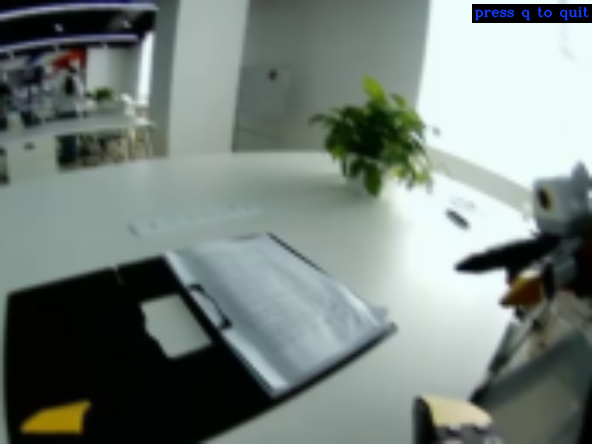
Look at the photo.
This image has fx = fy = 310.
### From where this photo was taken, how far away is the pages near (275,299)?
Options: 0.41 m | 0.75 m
0.41 m

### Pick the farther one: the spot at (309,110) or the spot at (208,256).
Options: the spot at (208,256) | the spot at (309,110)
the spot at (309,110)

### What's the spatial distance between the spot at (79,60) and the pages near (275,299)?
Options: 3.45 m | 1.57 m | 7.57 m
7.57 m

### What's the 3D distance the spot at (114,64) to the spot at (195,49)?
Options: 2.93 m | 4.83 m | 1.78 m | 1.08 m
4.83 m

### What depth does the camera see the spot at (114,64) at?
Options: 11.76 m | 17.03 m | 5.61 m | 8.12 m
5.61 m

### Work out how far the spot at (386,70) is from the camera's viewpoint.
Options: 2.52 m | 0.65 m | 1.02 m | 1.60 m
2.52 m

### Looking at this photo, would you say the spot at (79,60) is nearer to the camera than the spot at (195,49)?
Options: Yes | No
No

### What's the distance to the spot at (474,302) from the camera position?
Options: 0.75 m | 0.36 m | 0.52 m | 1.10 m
0.52 m

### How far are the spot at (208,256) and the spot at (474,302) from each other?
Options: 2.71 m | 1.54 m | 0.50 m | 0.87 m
0.50 m

